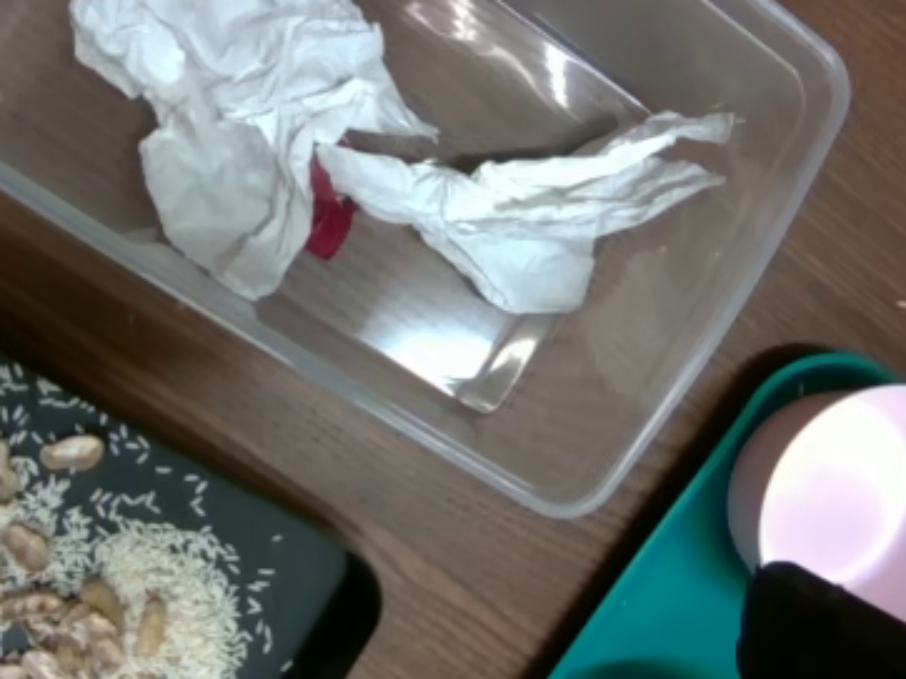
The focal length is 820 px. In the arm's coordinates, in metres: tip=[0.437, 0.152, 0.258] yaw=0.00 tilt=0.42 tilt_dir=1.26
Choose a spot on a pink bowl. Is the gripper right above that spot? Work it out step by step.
Pink bowl: at (874, 494)
Where the gripper would land: (278, 359)
Gap right in the picture ≈ 0.281 m
Gap up in the picture ≈ -0.070 m
Picture right, in the arm's axes = (cos(yaw), sin(yaw)) = (cos(0.00), sin(0.00)) = (1.000, 0.000)
Picture up, in the arm's axes = (-sin(yaw), cos(yaw)) = (0.000, 1.000)
Move = gap right × picture right + gap up × picture up = 0.281 × (1.000, 0.000) + (-0.070) × (0.000, 1.000) = (0.281, -0.070) m
Target = tip + move = (0.437, 0.152) + (0.281, -0.070) = (0.718, 0.082) m
Distance to move = √(0.281² + (-0.070)²) = 0.290 m
Lined up (within 0.02 m)? 0.290 ≥ 0.02, so no
